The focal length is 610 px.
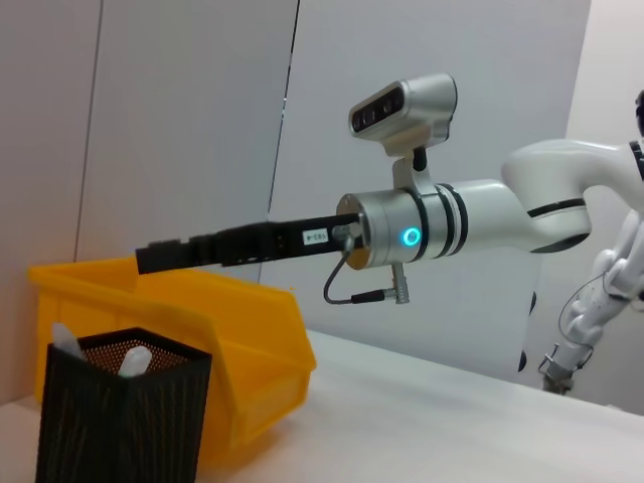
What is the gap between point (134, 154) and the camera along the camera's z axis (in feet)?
2.08

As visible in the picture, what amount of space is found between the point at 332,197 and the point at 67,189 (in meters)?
0.46

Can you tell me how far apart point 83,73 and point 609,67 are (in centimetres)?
231.3

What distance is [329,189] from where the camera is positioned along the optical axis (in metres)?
0.94

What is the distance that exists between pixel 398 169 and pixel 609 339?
233.6cm

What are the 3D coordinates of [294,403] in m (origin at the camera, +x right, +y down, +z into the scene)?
(-0.019, 0.141, 0.546)

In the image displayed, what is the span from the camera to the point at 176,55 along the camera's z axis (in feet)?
2.20

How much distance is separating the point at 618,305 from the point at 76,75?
1772mm

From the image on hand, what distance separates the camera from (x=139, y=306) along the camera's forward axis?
476 mm

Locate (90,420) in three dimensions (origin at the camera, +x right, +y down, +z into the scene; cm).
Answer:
(-12.9, 10.1, 35.4)

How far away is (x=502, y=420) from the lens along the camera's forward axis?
0.68 m

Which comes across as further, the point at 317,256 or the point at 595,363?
the point at 595,363

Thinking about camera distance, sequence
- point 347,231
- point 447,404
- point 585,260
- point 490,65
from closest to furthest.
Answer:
point 347,231
point 447,404
point 490,65
point 585,260

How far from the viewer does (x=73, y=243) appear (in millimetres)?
577

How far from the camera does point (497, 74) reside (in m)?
0.85

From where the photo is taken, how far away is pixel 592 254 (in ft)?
8.04

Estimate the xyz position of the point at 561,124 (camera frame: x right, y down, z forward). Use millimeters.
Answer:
(332, -162, 831)

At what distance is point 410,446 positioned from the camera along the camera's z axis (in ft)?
1.89

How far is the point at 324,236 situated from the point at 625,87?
2.29 meters

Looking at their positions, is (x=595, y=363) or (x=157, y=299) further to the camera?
(x=595, y=363)

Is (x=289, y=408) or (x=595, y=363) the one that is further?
(x=595, y=363)

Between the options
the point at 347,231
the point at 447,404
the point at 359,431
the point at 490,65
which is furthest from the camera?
the point at 490,65

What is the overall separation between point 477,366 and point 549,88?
0.40 meters
